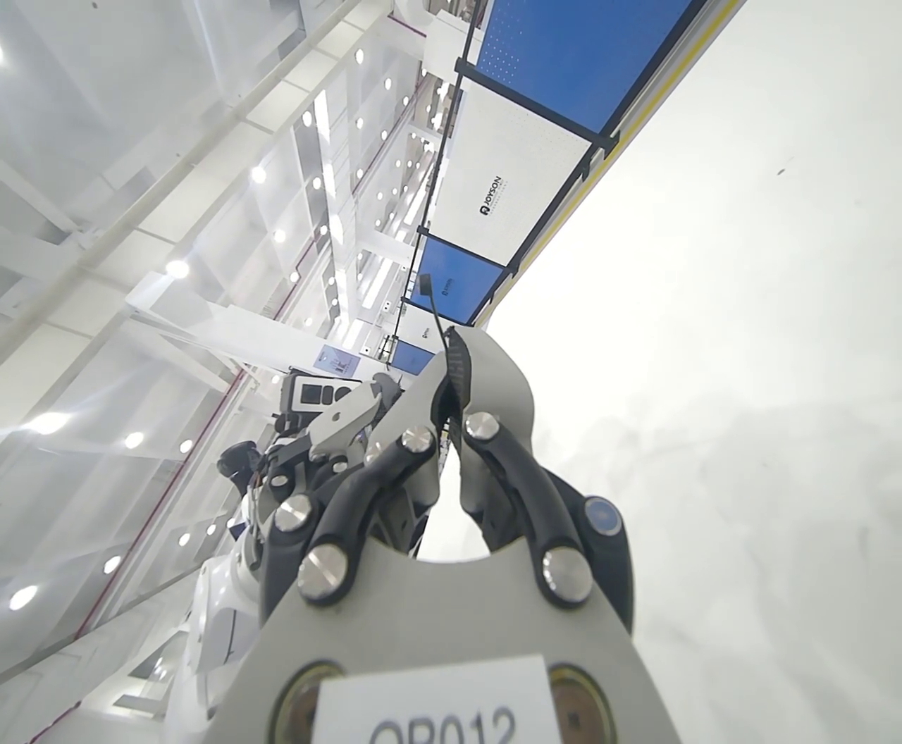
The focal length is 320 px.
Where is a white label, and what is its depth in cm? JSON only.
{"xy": [499, 701], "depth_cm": 4.5}
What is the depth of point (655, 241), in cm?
25.6
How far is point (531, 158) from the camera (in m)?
2.275
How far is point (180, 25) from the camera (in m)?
3.118
